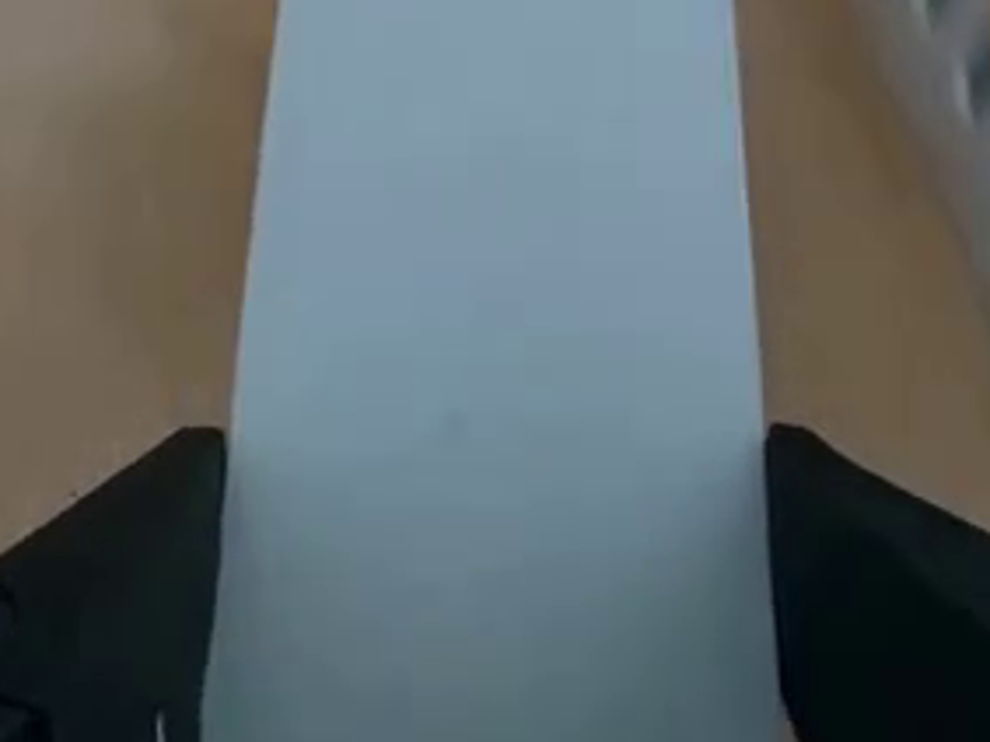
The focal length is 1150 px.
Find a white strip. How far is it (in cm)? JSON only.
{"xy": [491, 719], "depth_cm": 8.9}
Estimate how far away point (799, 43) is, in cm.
15.4
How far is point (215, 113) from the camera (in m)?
0.150
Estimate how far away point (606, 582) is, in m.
0.093
